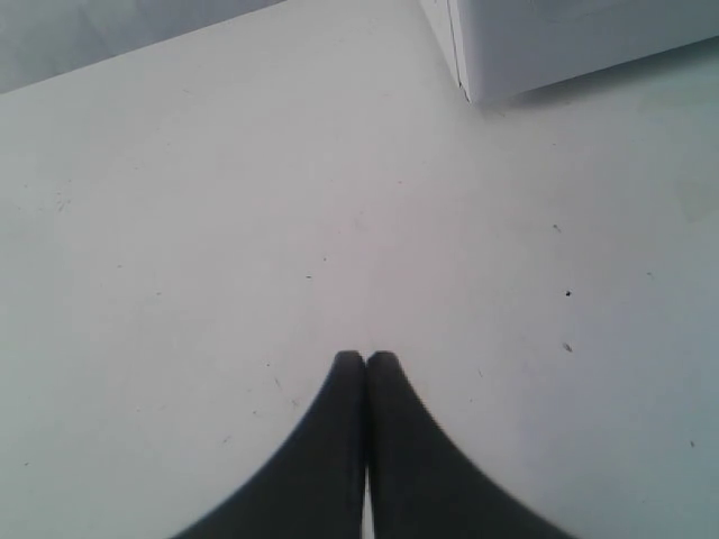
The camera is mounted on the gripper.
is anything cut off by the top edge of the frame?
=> Yes, a boxy object at the top right is cut off.
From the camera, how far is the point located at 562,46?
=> 38.6 cm
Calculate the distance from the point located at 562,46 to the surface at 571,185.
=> 10.5 cm
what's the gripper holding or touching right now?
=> Nothing that I can see
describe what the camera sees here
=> A mostly bare whitish surface scattered with small dark specks, with a pale boxy object at the top right and a dark gripper at the bottom.
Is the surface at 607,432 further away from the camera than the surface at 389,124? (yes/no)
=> No
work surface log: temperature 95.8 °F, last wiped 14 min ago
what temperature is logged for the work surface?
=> 95.8 °F
